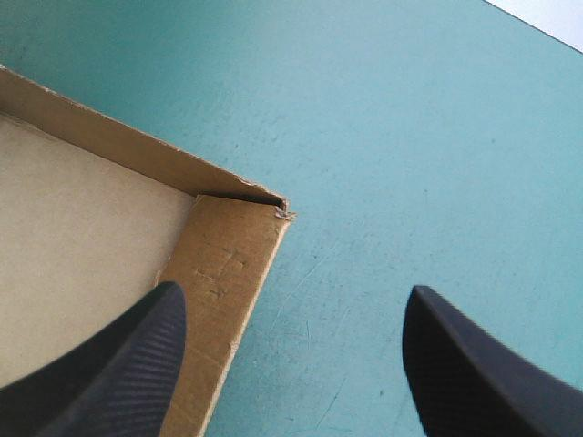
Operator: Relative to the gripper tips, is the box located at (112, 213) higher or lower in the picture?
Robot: higher
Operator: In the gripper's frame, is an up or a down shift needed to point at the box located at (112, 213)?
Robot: down
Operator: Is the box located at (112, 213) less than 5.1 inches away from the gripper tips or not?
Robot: no
